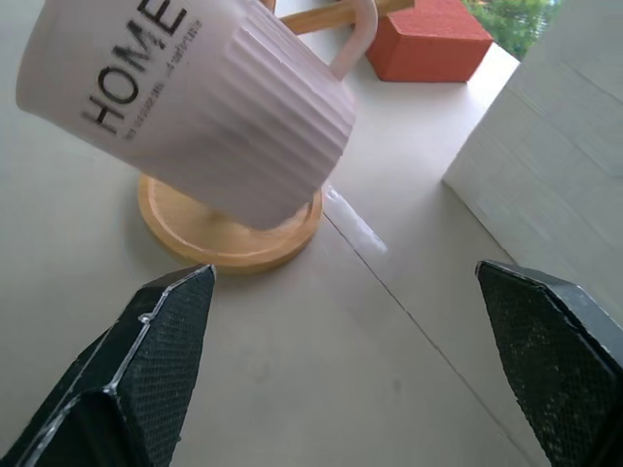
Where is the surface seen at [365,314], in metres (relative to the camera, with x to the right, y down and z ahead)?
(0.038, 0.052, 0.247)

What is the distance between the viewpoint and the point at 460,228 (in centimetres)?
30.4

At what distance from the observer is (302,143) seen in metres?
0.17

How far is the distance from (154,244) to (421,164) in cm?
22.9

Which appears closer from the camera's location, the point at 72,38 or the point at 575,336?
the point at 575,336

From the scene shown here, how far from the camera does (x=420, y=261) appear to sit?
279 millimetres

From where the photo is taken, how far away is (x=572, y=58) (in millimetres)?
227

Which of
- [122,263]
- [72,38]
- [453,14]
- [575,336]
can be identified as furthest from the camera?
[453,14]

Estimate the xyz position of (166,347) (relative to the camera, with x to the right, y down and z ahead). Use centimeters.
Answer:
(-2.6, 2.1, 7.1)

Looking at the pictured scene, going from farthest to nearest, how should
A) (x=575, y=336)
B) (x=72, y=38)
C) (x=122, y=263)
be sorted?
(x=122, y=263), (x=72, y=38), (x=575, y=336)

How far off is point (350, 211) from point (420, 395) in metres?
0.14

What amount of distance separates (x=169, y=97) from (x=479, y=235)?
255 millimetres

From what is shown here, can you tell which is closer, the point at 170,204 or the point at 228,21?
the point at 228,21

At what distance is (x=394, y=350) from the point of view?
236mm

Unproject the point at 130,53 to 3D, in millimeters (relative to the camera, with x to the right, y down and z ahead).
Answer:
(-57, -58, 123)

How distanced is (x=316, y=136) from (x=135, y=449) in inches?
5.40

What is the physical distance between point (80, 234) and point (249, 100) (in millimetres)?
167

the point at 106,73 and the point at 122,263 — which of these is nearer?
the point at 106,73

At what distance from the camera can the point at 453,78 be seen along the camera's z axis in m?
0.43

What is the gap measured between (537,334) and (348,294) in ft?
0.59

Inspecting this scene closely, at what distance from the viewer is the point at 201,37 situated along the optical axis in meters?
0.13

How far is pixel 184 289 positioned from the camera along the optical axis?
0.08 meters

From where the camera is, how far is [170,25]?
12.2 centimetres
